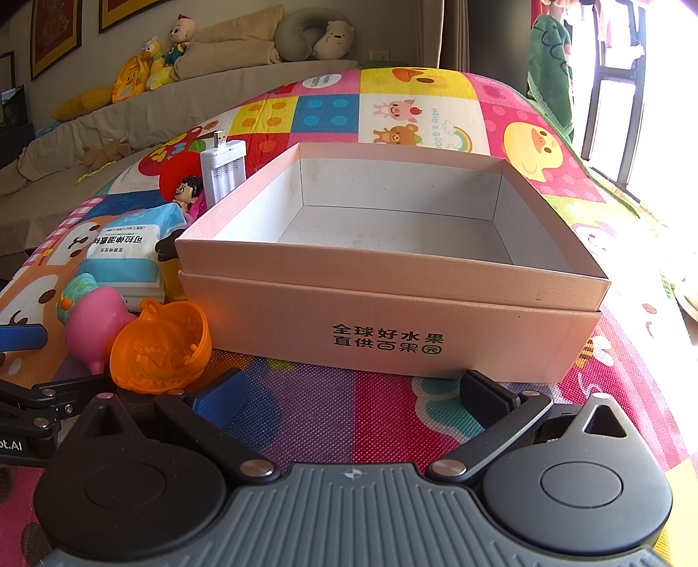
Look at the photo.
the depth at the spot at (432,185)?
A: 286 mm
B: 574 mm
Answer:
A
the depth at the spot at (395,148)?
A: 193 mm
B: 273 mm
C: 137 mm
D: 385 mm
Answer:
B
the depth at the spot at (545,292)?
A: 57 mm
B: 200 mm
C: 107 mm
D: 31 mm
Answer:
C
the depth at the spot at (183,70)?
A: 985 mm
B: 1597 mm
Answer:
A
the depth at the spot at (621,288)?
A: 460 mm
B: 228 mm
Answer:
B
